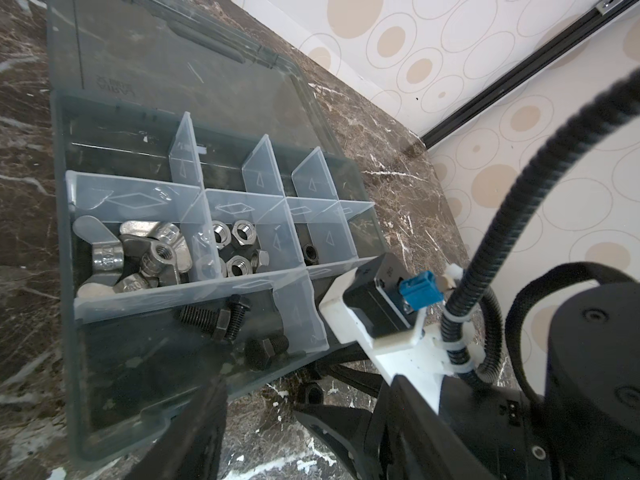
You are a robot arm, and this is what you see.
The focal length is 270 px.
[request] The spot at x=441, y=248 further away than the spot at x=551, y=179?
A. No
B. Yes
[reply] B. Yes
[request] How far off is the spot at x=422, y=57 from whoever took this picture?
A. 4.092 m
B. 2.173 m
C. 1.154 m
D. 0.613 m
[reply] D. 0.613 m
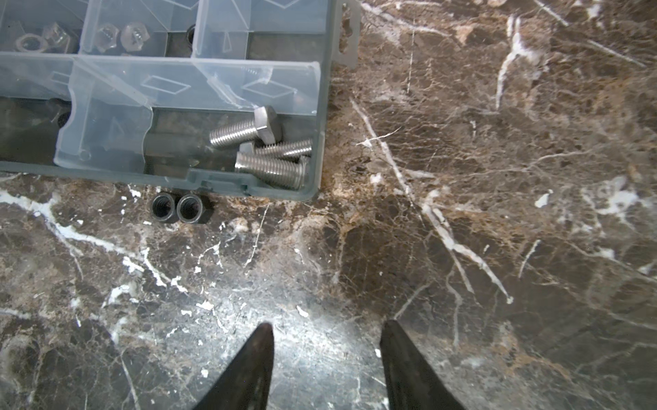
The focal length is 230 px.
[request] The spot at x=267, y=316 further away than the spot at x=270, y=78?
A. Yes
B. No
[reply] A. Yes
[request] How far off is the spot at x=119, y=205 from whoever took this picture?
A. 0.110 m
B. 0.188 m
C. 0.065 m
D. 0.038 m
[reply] B. 0.188 m
